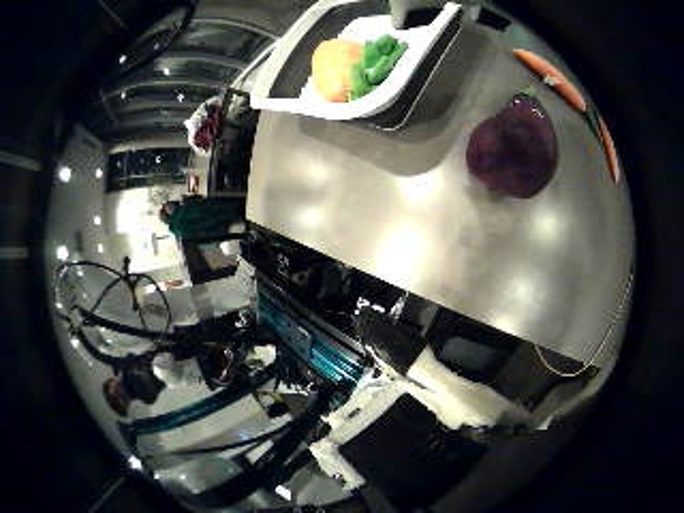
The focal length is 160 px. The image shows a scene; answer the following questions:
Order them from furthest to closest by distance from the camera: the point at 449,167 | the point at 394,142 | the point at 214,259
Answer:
the point at 214,259 > the point at 394,142 > the point at 449,167

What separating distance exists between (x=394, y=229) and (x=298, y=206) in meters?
0.218

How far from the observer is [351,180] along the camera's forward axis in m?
0.257

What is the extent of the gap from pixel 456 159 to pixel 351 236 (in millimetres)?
196

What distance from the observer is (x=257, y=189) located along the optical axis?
44.5cm

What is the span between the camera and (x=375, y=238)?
24.9 cm

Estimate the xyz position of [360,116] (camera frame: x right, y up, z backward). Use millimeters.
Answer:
(19, 119, -113)

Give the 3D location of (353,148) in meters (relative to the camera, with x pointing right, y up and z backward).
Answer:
(0.025, 0.178, -0.243)

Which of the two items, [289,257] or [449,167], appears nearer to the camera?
[449,167]

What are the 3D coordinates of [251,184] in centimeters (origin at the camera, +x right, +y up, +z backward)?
(-29.0, 22.8, -47.0)

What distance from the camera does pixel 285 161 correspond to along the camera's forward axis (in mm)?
352

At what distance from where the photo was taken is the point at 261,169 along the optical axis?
42.1 centimetres

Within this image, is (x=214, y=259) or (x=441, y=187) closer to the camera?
(x=441, y=187)

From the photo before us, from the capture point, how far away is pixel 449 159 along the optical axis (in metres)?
0.164

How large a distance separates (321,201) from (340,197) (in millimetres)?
46

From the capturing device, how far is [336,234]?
293 mm

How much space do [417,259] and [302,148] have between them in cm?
32.3

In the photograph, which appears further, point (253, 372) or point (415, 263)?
point (253, 372)

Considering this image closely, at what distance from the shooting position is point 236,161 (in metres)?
2.008

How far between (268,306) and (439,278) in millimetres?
386

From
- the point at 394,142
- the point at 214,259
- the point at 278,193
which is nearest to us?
the point at 394,142

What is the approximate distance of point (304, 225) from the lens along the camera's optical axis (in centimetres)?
33.9

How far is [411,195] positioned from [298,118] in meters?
0.331
